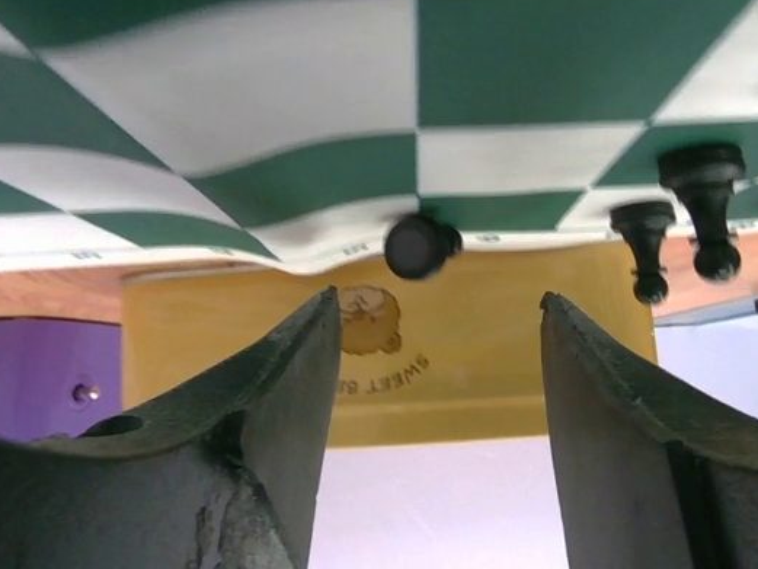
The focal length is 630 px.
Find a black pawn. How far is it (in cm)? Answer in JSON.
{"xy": [700, 169], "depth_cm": 11.2}
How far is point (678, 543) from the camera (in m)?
0.062
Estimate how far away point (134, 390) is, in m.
0.199
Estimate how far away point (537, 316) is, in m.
0.189
